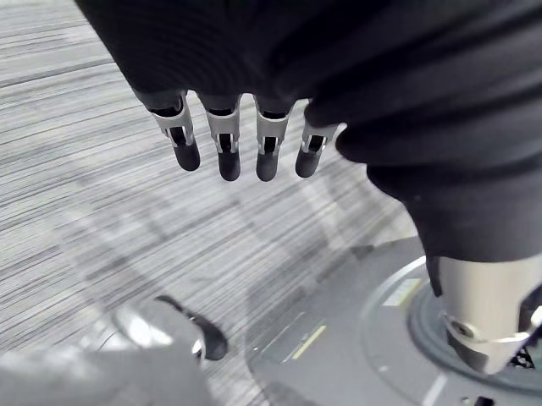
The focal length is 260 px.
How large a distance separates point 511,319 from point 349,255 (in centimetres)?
64.7

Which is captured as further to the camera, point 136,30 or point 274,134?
point 274,134

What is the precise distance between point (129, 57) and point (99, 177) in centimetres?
56.3

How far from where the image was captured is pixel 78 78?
1.829 feet

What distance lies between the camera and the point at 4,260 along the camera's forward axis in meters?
0.436

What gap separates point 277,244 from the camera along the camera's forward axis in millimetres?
651

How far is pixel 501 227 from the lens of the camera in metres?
0.073

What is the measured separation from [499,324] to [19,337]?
62.8 centimetres

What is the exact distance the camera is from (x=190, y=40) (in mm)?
62

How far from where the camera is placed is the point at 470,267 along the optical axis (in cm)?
8.9

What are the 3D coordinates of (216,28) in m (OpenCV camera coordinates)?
(-0.014, -0.042, 0.058)

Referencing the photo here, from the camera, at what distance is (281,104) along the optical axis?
96 mm

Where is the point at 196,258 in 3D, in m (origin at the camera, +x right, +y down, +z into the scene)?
(-0.177, 0.101, 0.563)

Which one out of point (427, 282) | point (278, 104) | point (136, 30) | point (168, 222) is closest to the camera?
point (136, 30)

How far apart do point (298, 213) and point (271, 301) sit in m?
0.240

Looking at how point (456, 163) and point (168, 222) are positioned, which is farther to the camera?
point (168, 222)

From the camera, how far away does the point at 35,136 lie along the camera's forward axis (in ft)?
1.638

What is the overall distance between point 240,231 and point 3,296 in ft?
1.418

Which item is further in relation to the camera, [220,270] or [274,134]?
[220,270]

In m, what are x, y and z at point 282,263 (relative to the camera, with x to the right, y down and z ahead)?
(0.013, 0.129, 0.643)

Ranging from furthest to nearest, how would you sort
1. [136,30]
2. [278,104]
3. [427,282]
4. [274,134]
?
[427,282] → [274,134] → [278,104] → [136,30]

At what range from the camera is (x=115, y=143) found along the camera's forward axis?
1.823 feet

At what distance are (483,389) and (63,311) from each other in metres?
0.616
